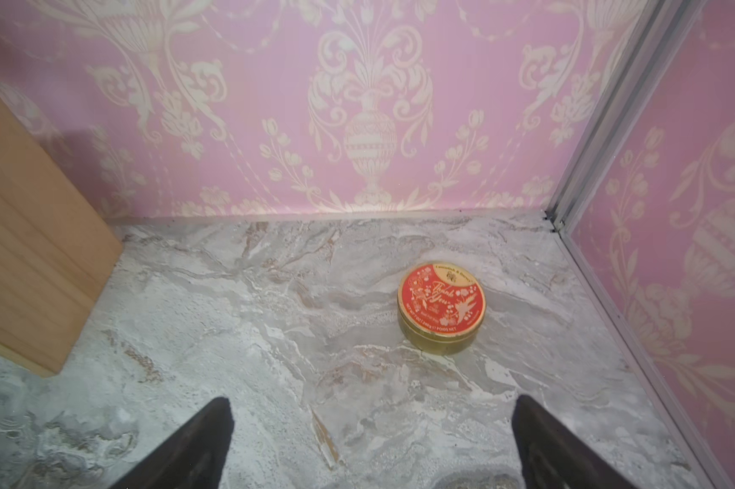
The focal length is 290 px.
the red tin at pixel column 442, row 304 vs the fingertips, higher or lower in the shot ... higher
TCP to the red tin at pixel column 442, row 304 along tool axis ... 19.8 centimeters
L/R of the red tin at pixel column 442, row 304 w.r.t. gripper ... right
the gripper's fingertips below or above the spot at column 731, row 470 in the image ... above
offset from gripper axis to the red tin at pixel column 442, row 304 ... right by 8.3 centimeters, down by 10.4 centimeters
